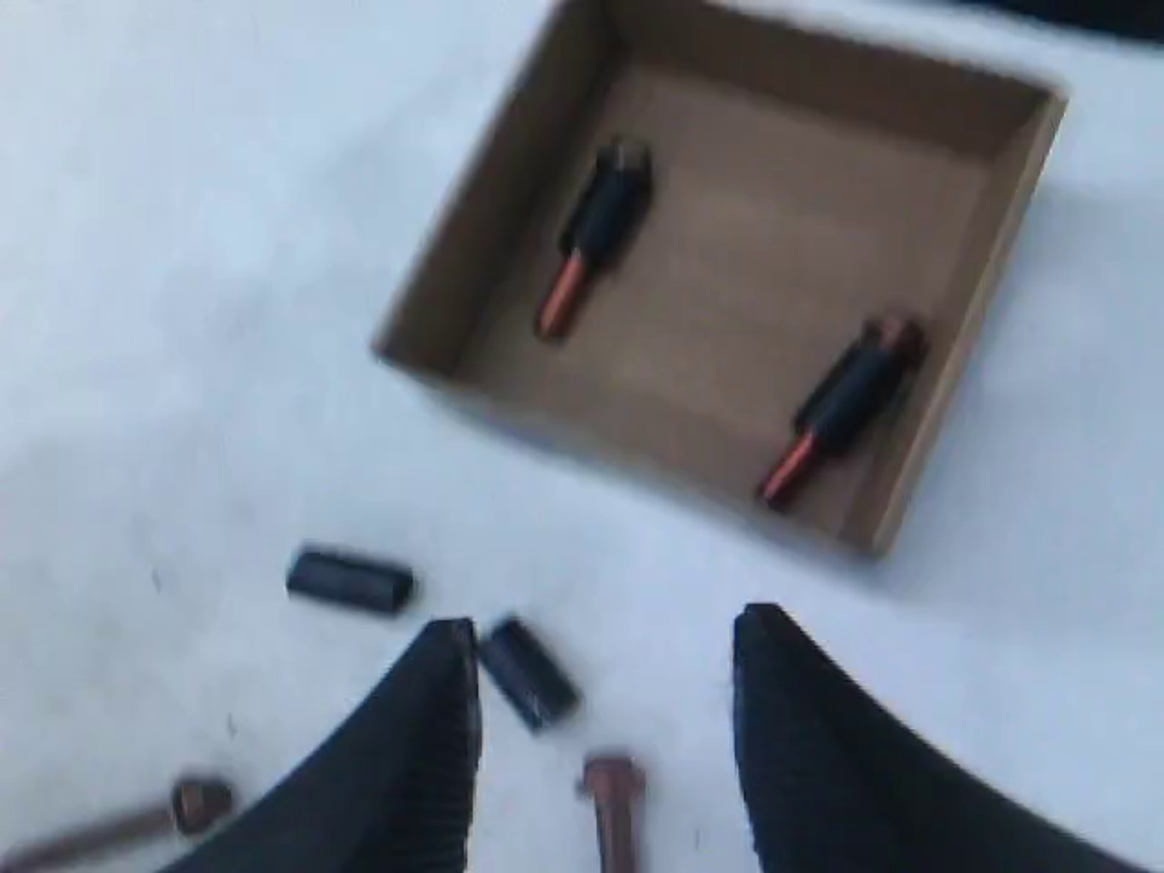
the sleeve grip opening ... 1.7cm
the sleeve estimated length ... 2.9cm
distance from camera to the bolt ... 23.6cm
